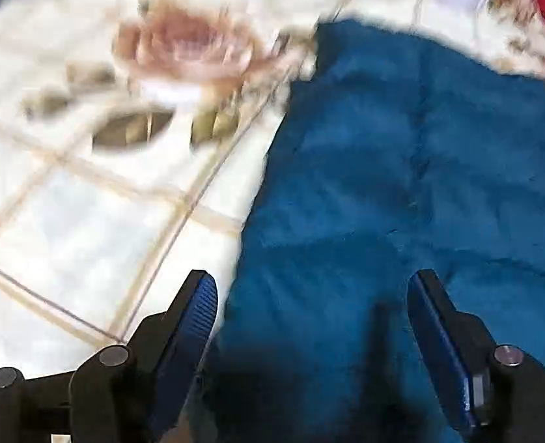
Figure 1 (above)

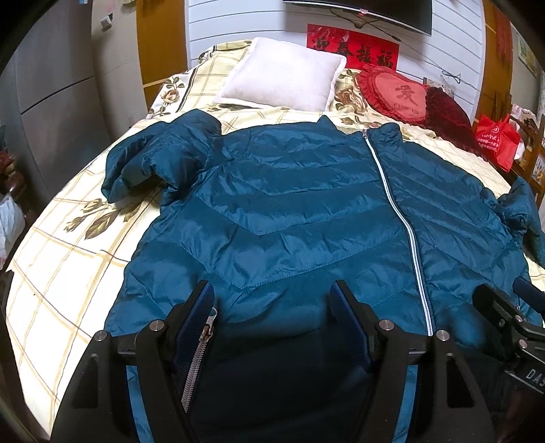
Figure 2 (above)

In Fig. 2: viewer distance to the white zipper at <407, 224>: 0.20 m
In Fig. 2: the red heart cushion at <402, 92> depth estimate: 0.72 m
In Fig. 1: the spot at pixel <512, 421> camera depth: 0.06 m
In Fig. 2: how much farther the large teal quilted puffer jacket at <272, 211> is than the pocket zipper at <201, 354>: 0.09 m
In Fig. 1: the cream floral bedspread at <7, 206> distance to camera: 0.22 m
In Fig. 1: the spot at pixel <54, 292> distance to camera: 0.20 m
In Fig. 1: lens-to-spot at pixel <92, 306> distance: 0.20 m
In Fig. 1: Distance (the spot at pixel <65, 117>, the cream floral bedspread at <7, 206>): 0.09 m
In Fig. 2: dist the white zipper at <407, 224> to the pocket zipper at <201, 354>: 0.23 m
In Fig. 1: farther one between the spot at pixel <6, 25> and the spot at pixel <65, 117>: the spot at pixel <6, 25>
